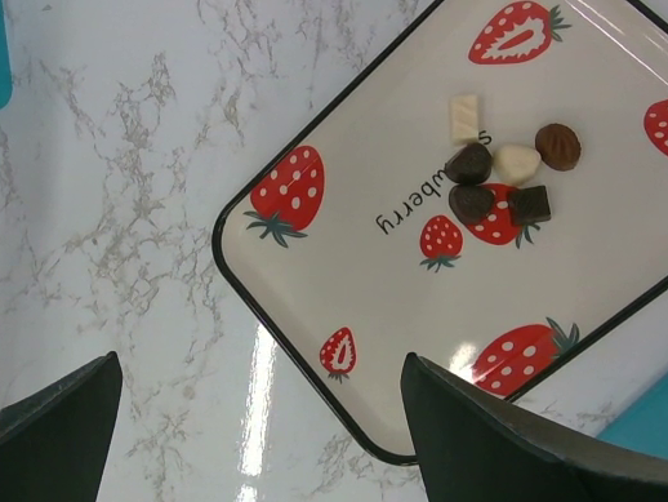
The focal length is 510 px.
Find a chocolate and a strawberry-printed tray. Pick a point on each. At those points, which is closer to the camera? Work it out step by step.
Chocolate: pixel (557, 145), depth ≈ 35.8 cm
Strawberry-printed tray: pixel (342, 244), depth ≈ 42.0 cm
Compare the depths: 35.8 < 42.0
Closer to the camera: chocolate
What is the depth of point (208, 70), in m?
0.461
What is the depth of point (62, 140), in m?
0.512
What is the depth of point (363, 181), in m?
0.415
